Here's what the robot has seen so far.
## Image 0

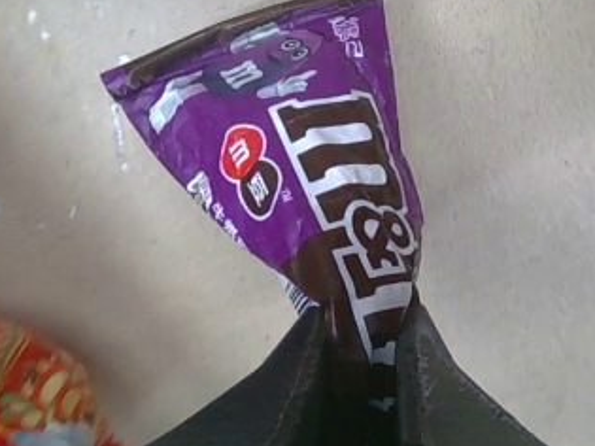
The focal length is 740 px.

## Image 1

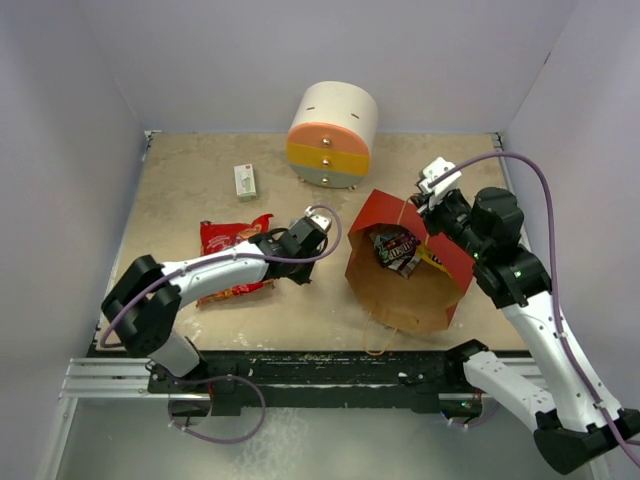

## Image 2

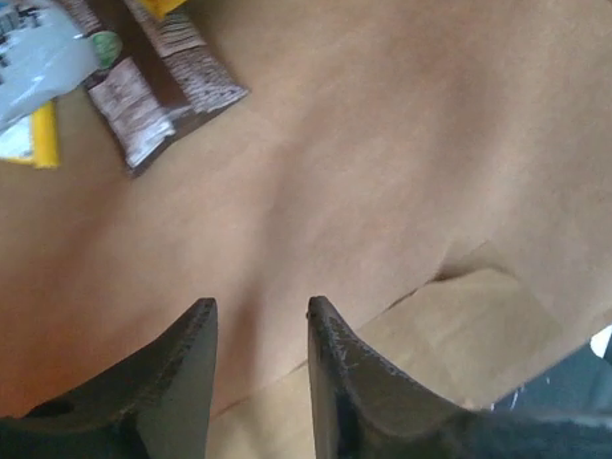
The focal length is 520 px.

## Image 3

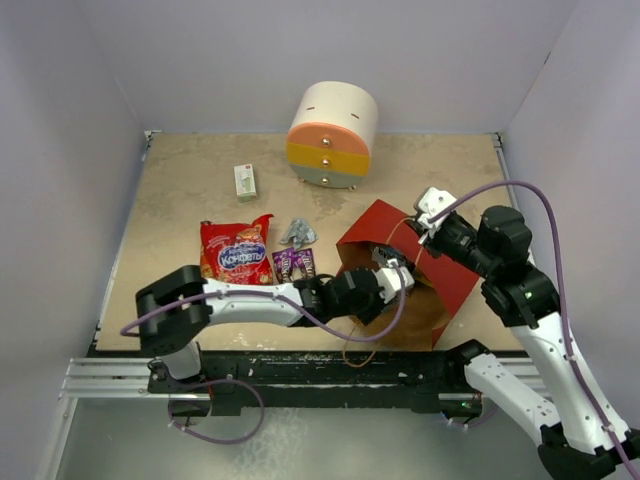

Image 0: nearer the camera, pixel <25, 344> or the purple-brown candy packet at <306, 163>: purple-brown candy packet at <306, 163>
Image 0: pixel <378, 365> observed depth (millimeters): 130
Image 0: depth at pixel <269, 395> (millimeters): 99
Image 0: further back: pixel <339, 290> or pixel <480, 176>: pixel <480, 176>
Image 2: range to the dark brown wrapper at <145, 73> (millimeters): 218
